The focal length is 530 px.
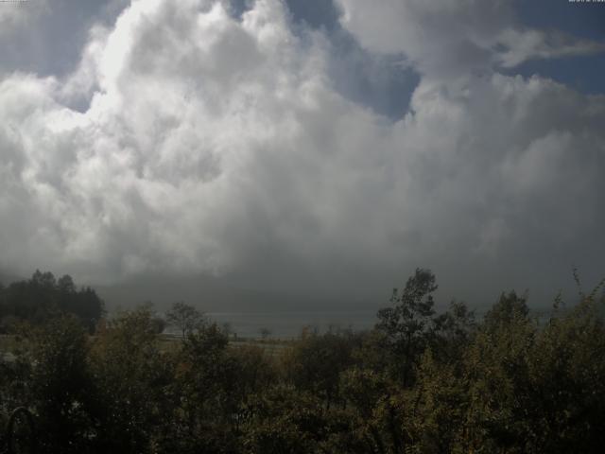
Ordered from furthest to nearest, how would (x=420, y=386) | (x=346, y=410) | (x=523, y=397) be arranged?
(x=346, y=410) > (x=420, y=386) > (x=523, y=397)

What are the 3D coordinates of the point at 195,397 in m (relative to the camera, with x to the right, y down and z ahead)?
(-4.22, 6.71, 20.97)

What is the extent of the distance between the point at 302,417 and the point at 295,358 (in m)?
23.5

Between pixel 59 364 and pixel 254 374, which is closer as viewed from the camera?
pixel 59 364

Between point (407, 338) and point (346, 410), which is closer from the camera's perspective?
point (346, 410)

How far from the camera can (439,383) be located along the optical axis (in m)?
12.3

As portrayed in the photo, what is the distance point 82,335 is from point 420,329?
19305mm

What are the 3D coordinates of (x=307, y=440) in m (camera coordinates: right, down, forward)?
(0.15, 6.03, 15.09)

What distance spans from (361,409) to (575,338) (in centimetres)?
580

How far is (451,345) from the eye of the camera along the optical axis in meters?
30.8

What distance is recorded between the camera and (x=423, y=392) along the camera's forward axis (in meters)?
12.7

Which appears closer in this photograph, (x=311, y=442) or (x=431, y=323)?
(x=311, y=442)

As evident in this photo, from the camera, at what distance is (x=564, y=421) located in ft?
36.3

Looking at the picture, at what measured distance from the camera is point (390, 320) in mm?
30250

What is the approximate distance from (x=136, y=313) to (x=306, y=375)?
1537 centimetres

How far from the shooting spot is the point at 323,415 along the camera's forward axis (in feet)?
56.4

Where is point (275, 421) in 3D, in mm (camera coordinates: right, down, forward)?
(-754, 5438, 14922)

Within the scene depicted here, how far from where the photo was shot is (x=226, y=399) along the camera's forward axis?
23078 millimetres

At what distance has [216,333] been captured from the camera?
1043 inches

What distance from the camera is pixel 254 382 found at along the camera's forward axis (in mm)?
30375

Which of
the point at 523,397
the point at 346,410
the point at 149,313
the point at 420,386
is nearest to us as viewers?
the point at 523,397

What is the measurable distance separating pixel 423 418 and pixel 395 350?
18869mm

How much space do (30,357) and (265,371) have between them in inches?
799
